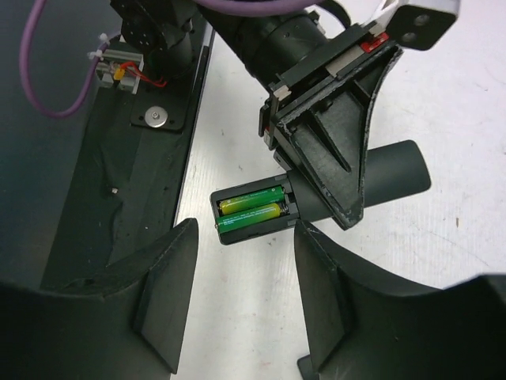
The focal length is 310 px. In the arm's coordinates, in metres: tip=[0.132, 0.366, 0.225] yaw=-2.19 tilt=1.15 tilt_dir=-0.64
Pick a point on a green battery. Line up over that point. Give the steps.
Green battery: at (264, 197)
Spot straight below the gripper: (242, 242)
Gap right in the image ≈ 0.014 m
Gap up in the image ≈ 0.028 m
Image right, in the arm's axes = (cos(yaw), sin(yaw)) = (cos(-2.19), sin(-2.19)) = (-0.580, -0.814)
Image up, in the arm's axes = (-sin(yaw), cos(yaw)) = (0.814, -0.580)
Move = gap right * image right + gap up * image up = 0.014 * (-0.580, -0.814) + 0.028 * (0.814, -0.580) = (0.015, -0.028) m
New position = tip + move = (0.132, 0.366) + (0.015, -0.028) = (0.147, 0.338) m
Distance to move = sqrt(0.015^2 + (-0.028)^2) = 0.032 m
Lined up to begin with (within 0.02 m)? 0.032 >= 0.02, so no
